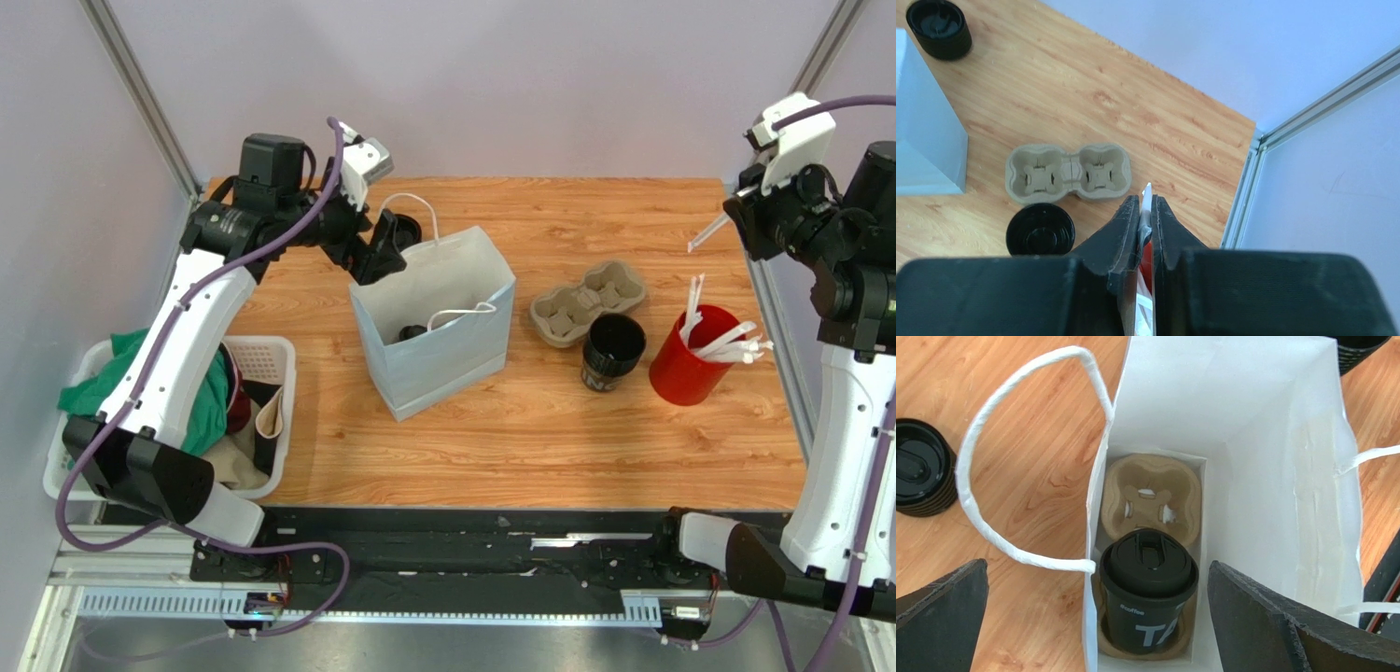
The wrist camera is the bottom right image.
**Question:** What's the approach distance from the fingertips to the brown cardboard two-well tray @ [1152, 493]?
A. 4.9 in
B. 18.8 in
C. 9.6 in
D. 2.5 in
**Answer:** C

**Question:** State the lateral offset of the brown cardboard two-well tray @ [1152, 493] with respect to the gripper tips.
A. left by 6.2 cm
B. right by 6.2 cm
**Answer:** B

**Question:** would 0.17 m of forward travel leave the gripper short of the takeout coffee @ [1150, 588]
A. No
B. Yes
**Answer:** A

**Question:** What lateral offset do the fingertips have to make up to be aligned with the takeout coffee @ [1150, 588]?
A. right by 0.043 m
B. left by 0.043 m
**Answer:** A

